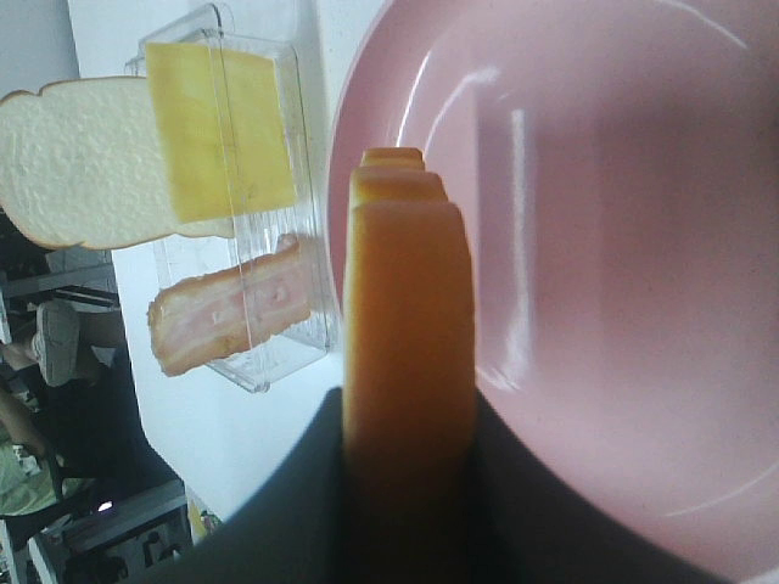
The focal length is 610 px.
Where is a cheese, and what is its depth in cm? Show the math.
Position in the image: (228, 161)
Opposite edges: (207, 47), (235, 214)
Apparent size = √((235 - 207)² + (214 - 47)²) = 169 px
True size ≈ 7.8 cm
Distance = focal length × true size / apparent size = 610 × 7.8 / 169 = 28.2 cm
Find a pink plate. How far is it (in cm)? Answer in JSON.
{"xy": [599, 134], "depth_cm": 19.1}
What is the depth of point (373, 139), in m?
0.259
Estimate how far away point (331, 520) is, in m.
0.076
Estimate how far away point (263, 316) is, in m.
0.318
